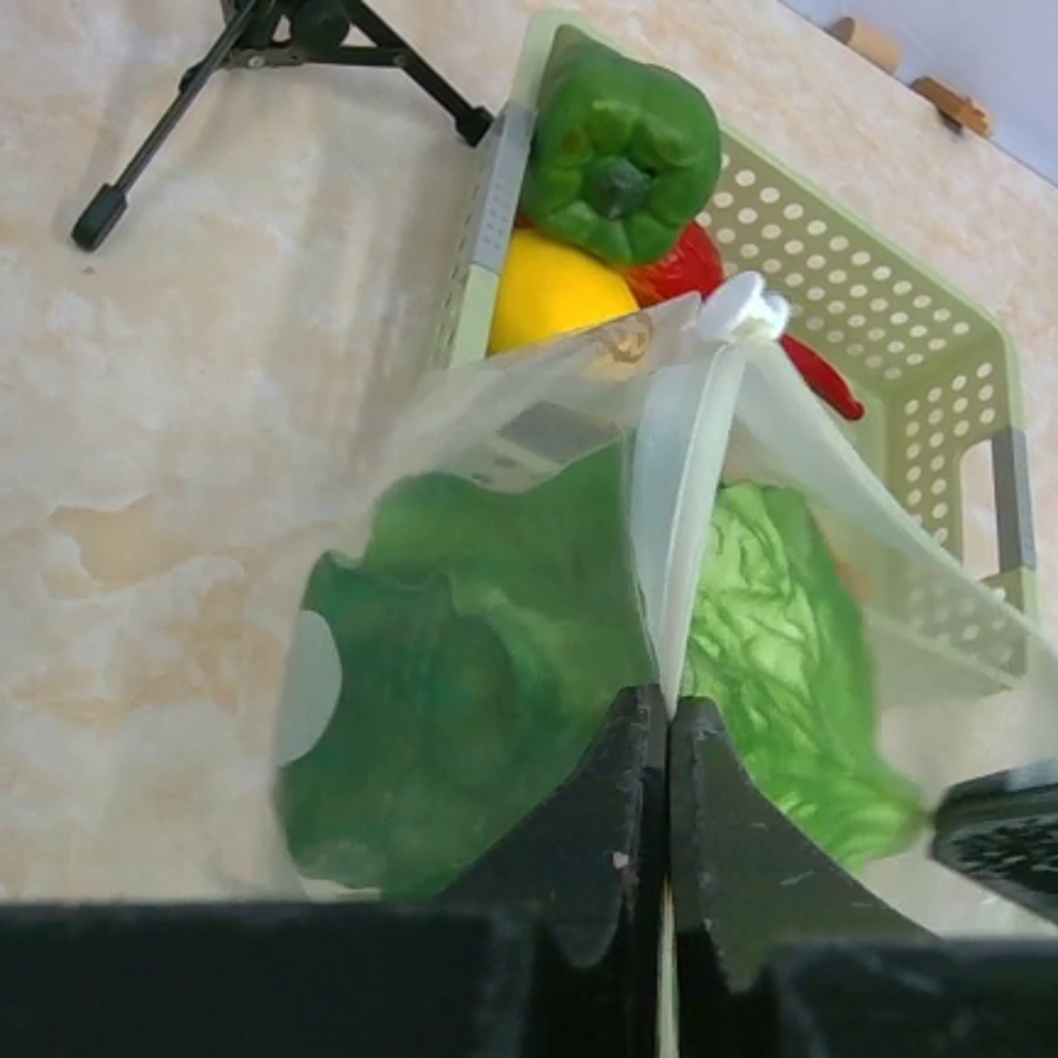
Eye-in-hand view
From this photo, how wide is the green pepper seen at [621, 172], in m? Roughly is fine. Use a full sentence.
From the image, the width of the green pepper seen at [621, 172] is estimated at 0.07 m.

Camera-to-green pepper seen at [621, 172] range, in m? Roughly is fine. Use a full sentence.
Measured from the camera, the green pepper seen at [621, 172] is 0.38 m away.

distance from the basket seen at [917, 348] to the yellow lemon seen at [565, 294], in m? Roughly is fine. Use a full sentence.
From the basket seen at [917, 348] to the yellow lemon seen at [565, 294] it is 0.24 m.

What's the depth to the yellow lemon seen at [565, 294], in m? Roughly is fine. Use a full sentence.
The camera depth at the yellow lemon seen at [565, 294] is 0.40 m.

